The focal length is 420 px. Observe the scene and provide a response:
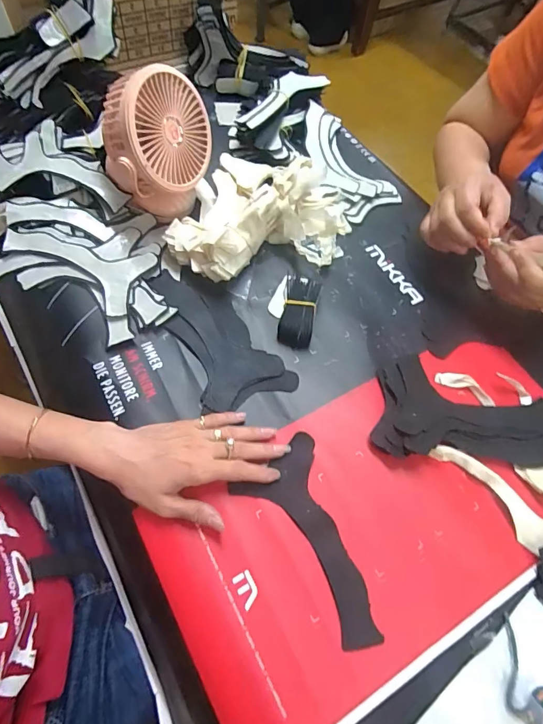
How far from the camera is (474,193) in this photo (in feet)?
1.470

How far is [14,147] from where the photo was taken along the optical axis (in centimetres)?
54.8

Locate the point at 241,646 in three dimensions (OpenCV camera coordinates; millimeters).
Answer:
(-25, 235, 355)

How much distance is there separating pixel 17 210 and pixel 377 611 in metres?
0.592

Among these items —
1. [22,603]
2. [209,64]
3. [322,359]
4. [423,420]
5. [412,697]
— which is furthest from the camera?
[209,64]

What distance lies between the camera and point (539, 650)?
377 millimetres

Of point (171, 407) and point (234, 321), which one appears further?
point (234, 321)

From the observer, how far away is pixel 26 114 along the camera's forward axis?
0.553 metres

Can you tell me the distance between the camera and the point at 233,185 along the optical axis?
54.7 centimetres

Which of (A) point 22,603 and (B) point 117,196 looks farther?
(B) point 117,196

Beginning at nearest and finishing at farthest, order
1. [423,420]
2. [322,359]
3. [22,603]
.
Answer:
1. [22,603]
2. [423,420]
3. [322,359]

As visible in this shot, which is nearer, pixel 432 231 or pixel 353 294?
pixel 432 231

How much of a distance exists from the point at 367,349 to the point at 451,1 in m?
2.212

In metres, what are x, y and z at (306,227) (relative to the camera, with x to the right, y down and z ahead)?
(0.044, -0.173, 0.534)

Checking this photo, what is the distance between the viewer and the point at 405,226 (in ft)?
1.901

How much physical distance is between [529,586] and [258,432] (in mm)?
281

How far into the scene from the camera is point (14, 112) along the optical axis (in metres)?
0.551

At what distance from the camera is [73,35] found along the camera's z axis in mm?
534

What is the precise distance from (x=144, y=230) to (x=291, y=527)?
39.7 cm

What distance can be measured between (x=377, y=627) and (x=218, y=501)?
17.3 cm

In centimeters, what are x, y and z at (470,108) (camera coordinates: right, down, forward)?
(27.9, -35.7, 59.3)

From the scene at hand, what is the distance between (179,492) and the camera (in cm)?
39.1

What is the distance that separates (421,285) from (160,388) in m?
0.352
